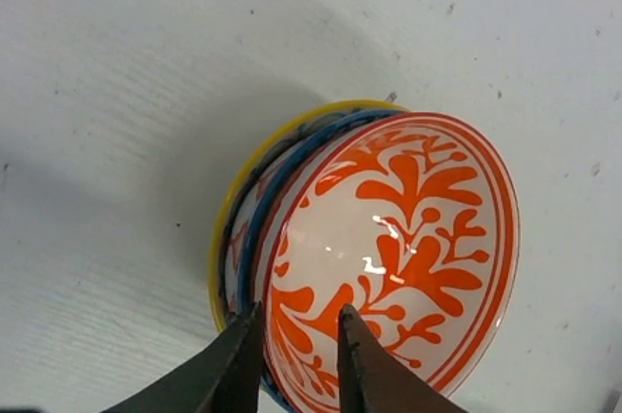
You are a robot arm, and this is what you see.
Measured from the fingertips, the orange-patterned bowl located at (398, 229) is 9.7 cm away.
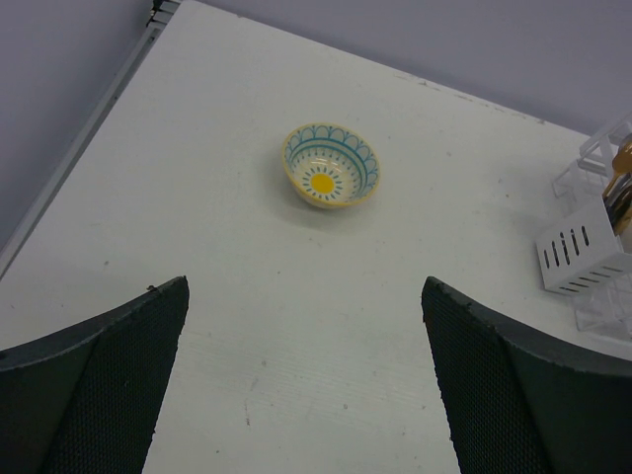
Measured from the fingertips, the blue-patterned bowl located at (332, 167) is 38.3 cm away.
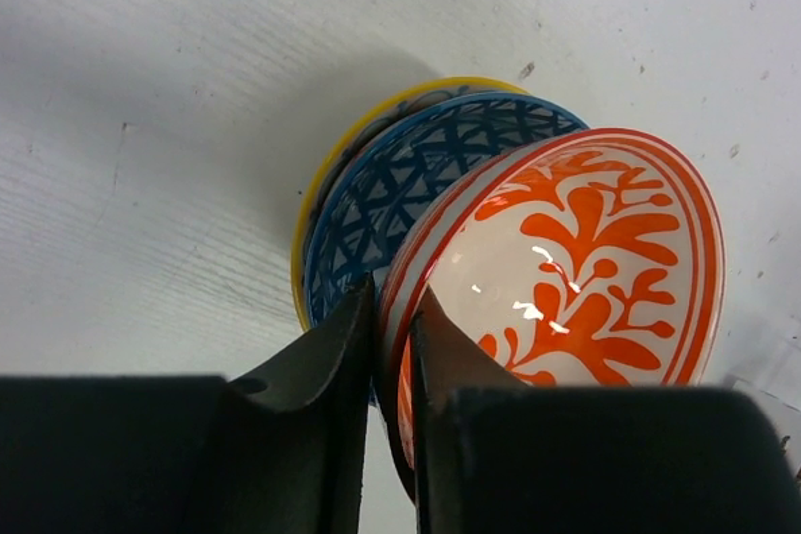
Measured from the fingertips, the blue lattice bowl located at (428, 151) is 4.8 cm away.
